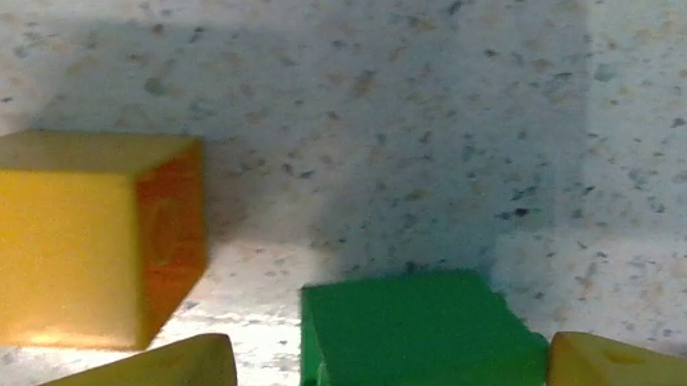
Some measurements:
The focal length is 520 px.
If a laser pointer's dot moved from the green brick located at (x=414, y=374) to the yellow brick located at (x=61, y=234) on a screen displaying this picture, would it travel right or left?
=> left
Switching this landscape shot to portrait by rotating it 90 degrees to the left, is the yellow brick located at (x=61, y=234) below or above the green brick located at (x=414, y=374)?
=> below
